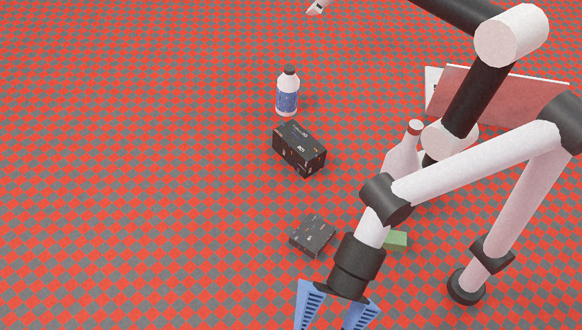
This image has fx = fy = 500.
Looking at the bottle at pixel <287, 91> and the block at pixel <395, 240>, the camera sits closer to the block.
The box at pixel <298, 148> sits 126 centimeters from the camera.
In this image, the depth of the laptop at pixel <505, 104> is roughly 138 centimeters.
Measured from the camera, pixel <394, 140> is 139 centimeters away.
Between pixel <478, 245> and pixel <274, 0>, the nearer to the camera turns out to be pixel <478, 245>.
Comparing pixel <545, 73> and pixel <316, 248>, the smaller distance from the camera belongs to pixel <316, 248>.
